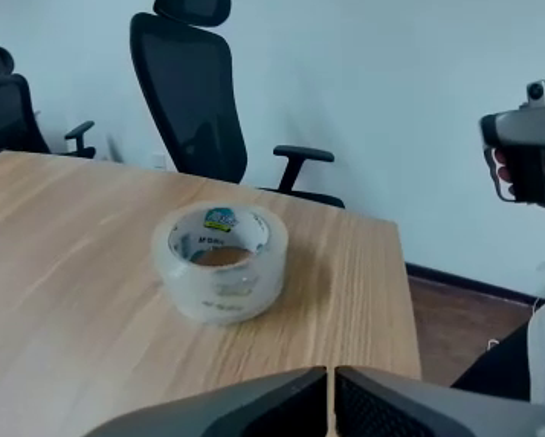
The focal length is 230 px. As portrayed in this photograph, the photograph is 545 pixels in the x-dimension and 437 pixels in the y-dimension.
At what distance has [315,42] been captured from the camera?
2.723ft

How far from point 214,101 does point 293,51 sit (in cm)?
48.3

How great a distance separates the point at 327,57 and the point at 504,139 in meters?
0.95

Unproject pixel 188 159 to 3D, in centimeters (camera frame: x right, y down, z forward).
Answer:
(-18.6, -13.0, 51.3)

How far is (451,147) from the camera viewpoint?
0.83m

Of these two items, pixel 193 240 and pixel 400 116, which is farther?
pixel 400 116

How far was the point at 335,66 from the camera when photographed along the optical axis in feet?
2.80

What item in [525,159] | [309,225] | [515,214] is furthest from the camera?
[515,214]

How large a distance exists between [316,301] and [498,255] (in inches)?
59.28

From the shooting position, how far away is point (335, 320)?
0.18m

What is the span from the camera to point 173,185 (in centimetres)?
35.7

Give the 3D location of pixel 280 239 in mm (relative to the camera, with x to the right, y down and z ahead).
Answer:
(6, 17, 194)

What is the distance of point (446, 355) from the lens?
2.625 feet

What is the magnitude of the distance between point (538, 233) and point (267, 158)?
1.60 metres

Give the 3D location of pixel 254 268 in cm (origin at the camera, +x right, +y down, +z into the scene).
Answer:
(-1.4, 3.6, 16.9)

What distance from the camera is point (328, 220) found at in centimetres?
30.5

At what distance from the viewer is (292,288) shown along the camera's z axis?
0.690 feet

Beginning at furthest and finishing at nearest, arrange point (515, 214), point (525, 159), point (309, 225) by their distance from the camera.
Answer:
point (515, 214)
point (309, 225)
point (525, 159)

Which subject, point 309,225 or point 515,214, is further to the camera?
point 515,214

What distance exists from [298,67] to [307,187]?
21.97 inches

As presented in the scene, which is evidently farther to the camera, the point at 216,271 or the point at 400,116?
the point at 400,116

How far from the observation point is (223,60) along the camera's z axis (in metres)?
0.70

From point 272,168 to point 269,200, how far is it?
888mm
